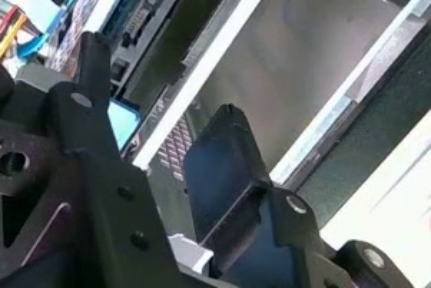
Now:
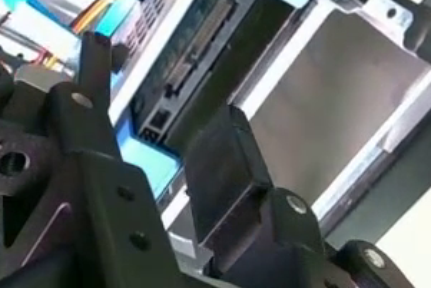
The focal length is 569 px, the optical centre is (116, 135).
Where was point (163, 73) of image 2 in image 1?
[121, 22]
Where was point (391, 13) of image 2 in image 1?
out of view
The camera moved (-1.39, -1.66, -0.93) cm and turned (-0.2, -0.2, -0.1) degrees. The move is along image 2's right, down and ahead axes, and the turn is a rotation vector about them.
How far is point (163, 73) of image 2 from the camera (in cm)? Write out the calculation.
Same point in image 1: (121, 22)
Lens distortion: small
Corrected for the turn = (121, 22) rotated by (0.2, 0.2, 0.1) degrees = (123, 20)
Disparity in y = 20 - 73 = -53 px
Pixels from centre = 20 - 135 = -115 px
Depth = (focal length × move down - pixels from centre × move ahead) / disparity = (569 × (-1.66) - (-115) × (-0.93)) / (-53) = (-944.54 - 106.95) / (-53) = -1051.49 / (-53) = 19.8 cm
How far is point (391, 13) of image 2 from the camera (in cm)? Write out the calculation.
Same point in image 1: out of view, so can't triangulate
Depth by eye ≈ 17.6 cm
